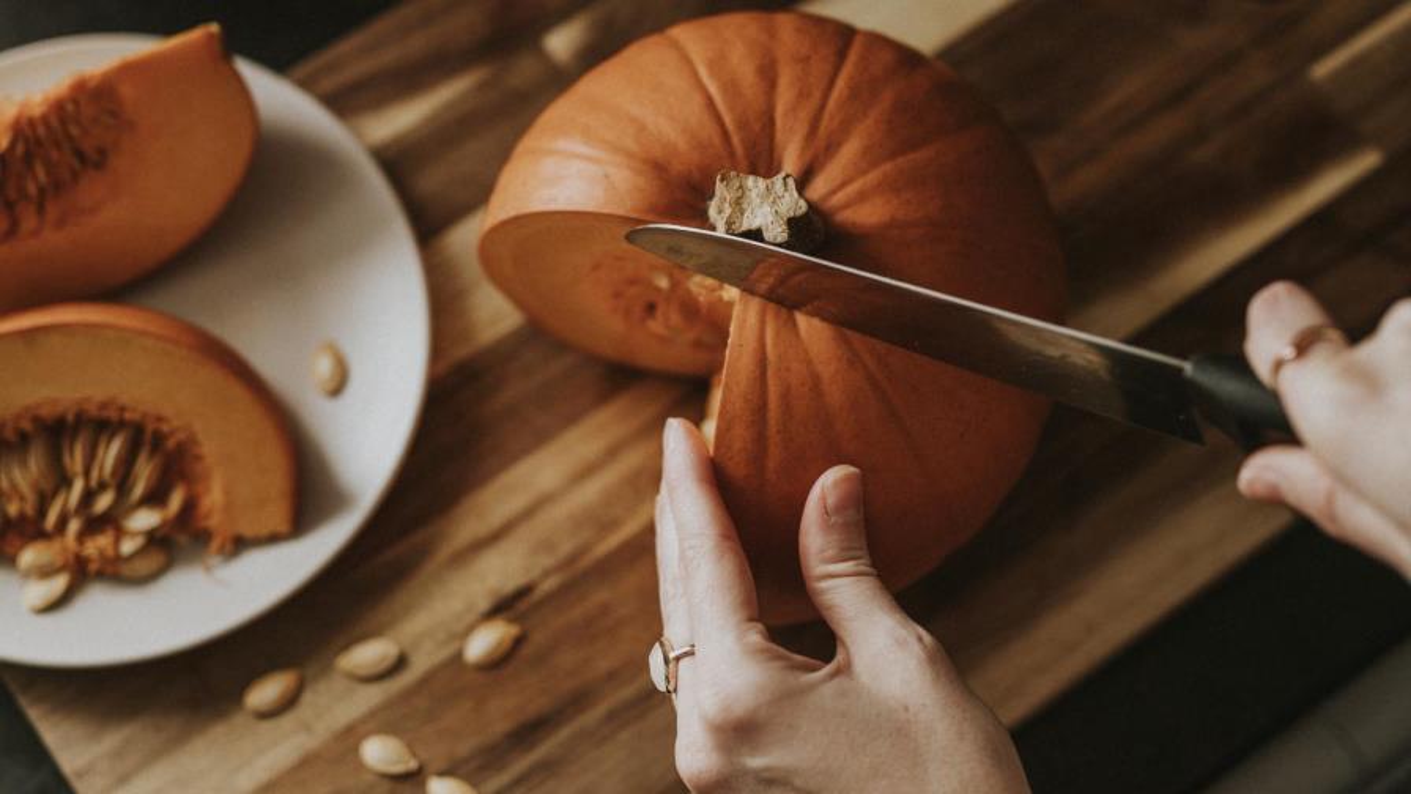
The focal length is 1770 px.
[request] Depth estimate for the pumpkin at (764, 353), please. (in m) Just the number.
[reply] 0.574
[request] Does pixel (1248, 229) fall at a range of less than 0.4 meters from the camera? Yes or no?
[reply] No
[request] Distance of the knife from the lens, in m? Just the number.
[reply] 0.561
